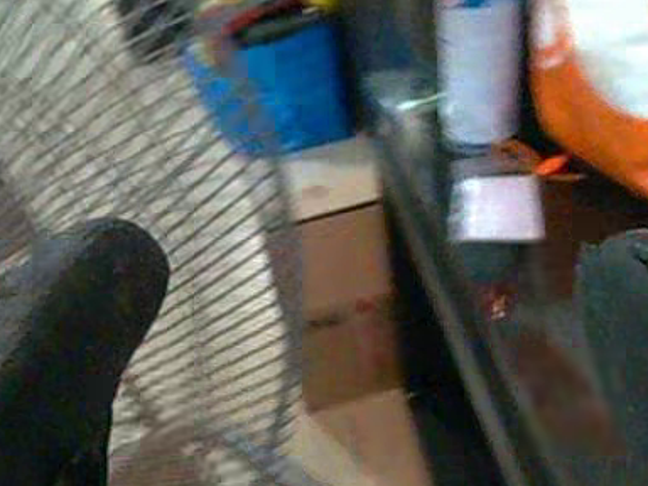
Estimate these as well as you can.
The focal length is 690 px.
### Say which is more distant from the camera: the spray can at pixel (481, 17) or the spot at pixel (527, 329).
spray can at pixel (481, 17)

### What's the distance from my viewpoint to the spot at pixel (476, 68) in mm? Just the number.
533

### The spot at pixel (10, 309) is how far from the camera in mm? Just the number.
72

